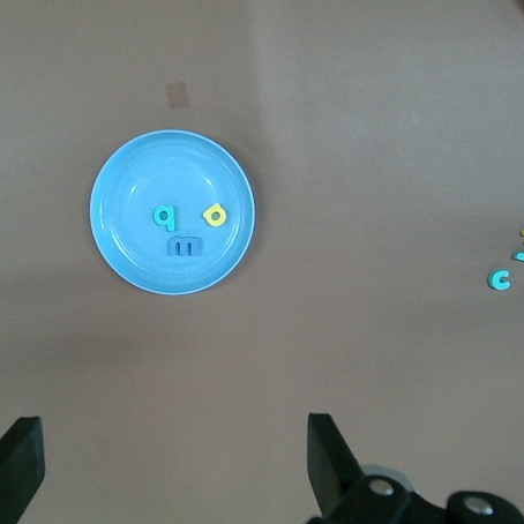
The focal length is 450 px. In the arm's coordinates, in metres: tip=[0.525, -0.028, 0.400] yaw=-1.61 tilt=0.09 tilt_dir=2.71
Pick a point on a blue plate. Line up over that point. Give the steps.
Blue plate: at (172, 209)
Going straight down, the gripper lands at: (208, 249)
Error right in the image ≈ -0.042 m
Error up in the image ≈ 0.051 m
Image right, in the arm's axes = (cos(yaw), sin(yaw)) = (cos(-1.61), sin(-1.61)) = (-0.039, -0.999)
Image up, in the arm's axes = (-sin(yaw), cos(yaw)) = (0.999, -0.039)
Move = error right * image right + error up * image up = -0.042 * (-0.039, -0.999) + 0.051 * (0.999, -0.039) = (0.053, 0.040) m
Goal = tip + move = (0.525, -0.028) + (0.053, 0.040) = (0.578, 0.012) m
Length of the move = sqrt(0.053^2 + 0.040^2) = 0.066 m
Lined up before the move (within 0.02 m)? 0.066 >= 0.02, so no
